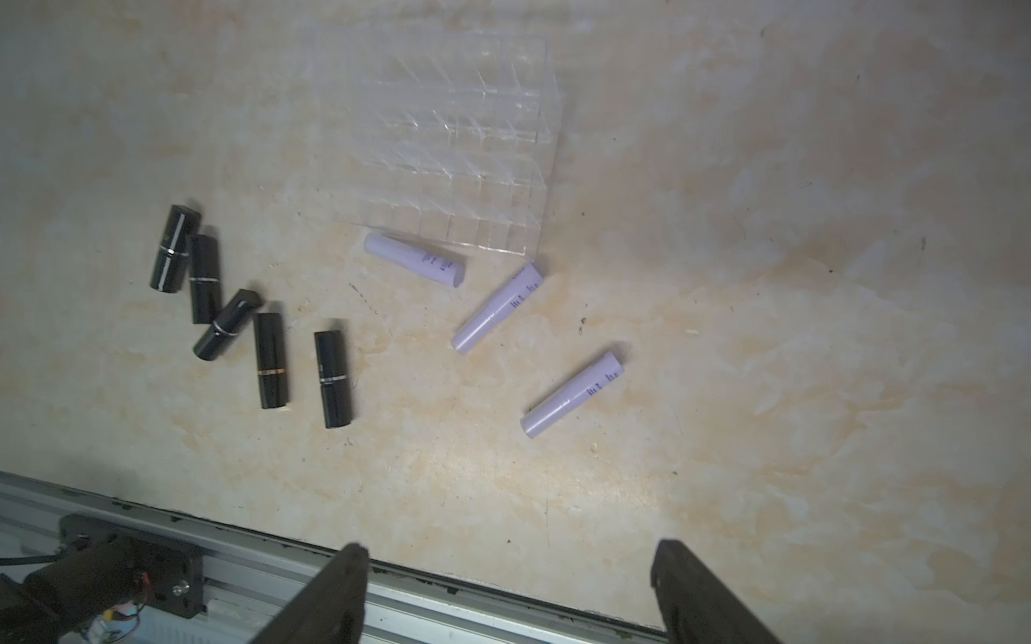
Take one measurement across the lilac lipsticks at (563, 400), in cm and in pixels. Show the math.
Actual size ≈ 8.4 cm
Edge pixels: (524, 431), (619, 357)
Apparent size = sqrt((619 - 524)^2 + (431 - 357)^2) = 120 px
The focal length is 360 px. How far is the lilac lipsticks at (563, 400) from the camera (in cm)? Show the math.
Depth = focal length * actual size / apparent size = 360 * 8.4 / 120 = 25.2 cm
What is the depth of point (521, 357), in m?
0.271
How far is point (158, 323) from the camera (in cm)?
36.3
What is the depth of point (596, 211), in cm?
24.8
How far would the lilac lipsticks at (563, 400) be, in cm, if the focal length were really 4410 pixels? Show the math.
Depth = focal length * actual size / apparent size = 4410 * 8.4 / 120 = 308.7 cm
